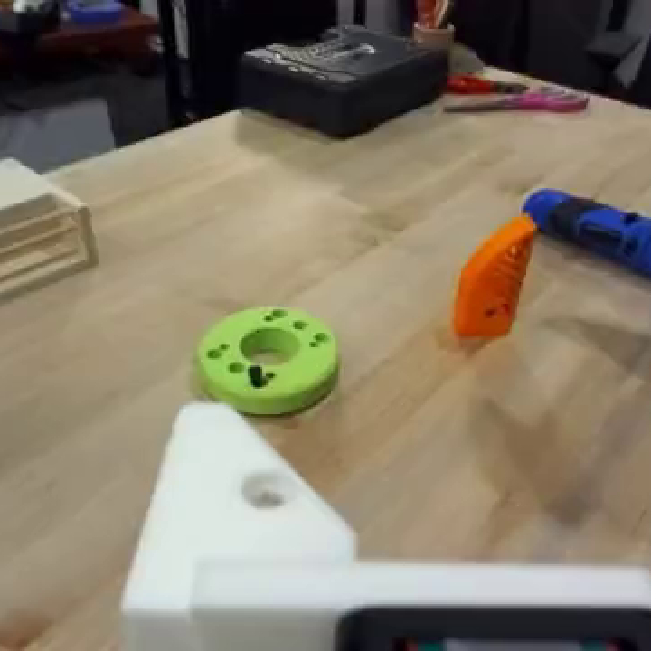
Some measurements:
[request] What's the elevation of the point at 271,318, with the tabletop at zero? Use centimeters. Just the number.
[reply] 2.0
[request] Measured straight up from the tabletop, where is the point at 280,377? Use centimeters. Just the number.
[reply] 2.0
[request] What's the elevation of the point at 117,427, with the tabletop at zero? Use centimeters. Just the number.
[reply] 0.0
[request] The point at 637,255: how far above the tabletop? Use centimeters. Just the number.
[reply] 2.3
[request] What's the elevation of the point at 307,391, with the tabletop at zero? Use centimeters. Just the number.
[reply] 1.6
